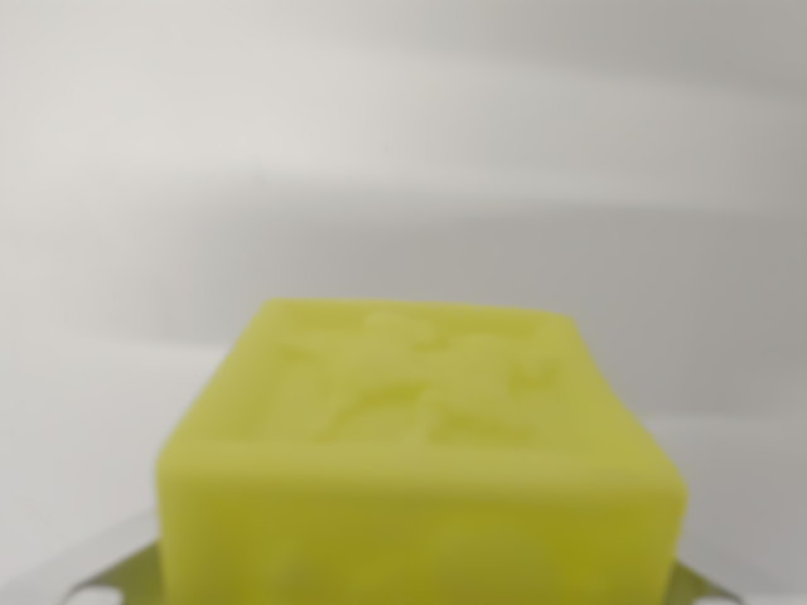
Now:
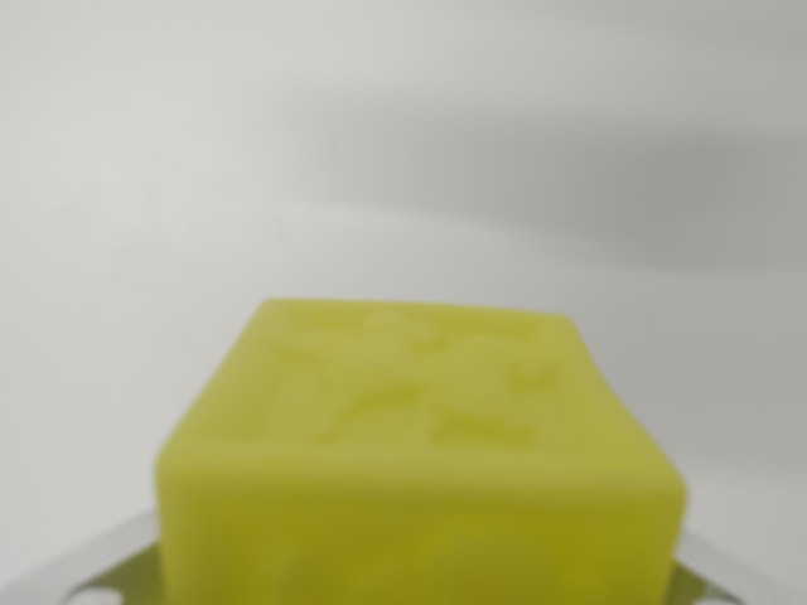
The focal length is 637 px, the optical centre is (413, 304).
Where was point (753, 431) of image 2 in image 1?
out of view
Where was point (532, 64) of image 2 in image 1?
[635, 19]
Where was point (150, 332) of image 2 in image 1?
out of view
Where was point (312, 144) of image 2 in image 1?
[219, 170]
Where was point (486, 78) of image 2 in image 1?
[545, 46]
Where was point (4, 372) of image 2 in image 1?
out of view
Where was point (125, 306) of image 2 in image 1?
out of view
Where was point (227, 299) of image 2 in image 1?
[80, 440]
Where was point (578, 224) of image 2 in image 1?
[706, 313]
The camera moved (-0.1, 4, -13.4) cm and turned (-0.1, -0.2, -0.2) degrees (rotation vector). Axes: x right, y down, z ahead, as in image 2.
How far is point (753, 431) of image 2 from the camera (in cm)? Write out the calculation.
In image 1: out of view, so can't triangulate
Depth by eye: about 32.9 cm
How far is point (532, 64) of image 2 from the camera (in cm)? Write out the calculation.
In image 1: (635, 19)
Lens distortion: small
Corrected for the turn = (635, 19) rotated by (0.1, 0.2, 0.2) degrees = (639, 18)
Shift in x = 639 - 532 = 107 px
Pixels from centre = 639 - 413 = 226 px
Depth = (focal length * move right - pixels from centre * move ahead) / shift = (637 * (-0.1) - 226 * (-13.4)) / 107 = (-63.7 - (-3028.4)) / 107 = 2964.7 / 107 = 27.7 cm
